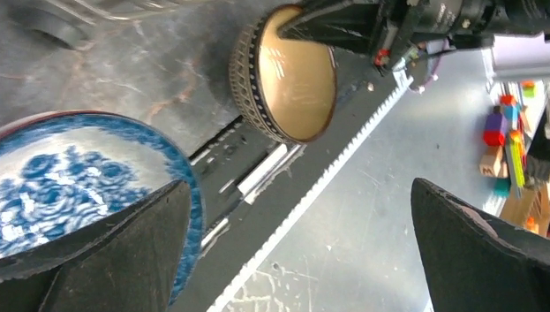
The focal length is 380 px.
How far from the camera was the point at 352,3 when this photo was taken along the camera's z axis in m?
0.268

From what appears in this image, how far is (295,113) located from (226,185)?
9.1 cm

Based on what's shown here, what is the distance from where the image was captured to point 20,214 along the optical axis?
0.207 meters

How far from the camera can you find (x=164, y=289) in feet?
0.406

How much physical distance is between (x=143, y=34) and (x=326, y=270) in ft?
1.042

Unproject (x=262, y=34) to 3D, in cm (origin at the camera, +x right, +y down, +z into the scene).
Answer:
(-0.8, -8.6, 26.4)

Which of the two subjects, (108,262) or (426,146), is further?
(426,146)

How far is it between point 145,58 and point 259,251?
20.6 centimetres

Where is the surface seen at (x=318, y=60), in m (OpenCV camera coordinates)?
(0.039, -0.087, 0.341)

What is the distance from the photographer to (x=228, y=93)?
1.135ft

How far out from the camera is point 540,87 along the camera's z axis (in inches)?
39.90

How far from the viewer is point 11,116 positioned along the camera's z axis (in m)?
0.244

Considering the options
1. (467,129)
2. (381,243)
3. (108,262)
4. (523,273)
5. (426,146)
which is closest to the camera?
(523,273)

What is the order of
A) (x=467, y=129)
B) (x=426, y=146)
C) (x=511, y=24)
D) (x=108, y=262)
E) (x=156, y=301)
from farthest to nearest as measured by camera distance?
1. (x=467, y=129)
2. (x=426, y=146)
3. (x=511, y=24)
4. (x=156, y=301)
5. (x=108, y=262)

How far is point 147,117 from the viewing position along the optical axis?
29.9cm

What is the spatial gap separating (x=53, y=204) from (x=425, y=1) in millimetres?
252

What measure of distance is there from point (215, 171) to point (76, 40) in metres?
0.150

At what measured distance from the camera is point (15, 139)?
0.168 metres

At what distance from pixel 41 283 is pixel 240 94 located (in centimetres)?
22.3

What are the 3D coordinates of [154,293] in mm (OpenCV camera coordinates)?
(-35, 40, 115)

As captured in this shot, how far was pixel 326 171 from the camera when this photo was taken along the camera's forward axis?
438 millimetres

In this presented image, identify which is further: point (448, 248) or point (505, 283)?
point (448, 248)

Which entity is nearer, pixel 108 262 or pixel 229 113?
pixel 108 262
